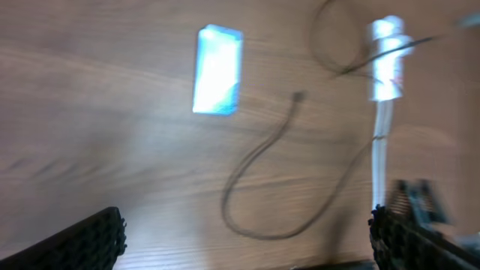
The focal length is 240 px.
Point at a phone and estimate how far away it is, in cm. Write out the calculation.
Pixel: (220, 40)
Edges: (215, 114), (221, 26)
Size in pixels = √((221 − 215)² + (114 − 26)²) = 88 px
True size ≈ 17.1 cm
Depth = focal length × true size / size in pixels = 240 × 17.1 / 88 = 46.6 cm
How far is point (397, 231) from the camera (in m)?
0.08
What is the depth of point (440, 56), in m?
0.77
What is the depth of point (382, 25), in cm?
62.4
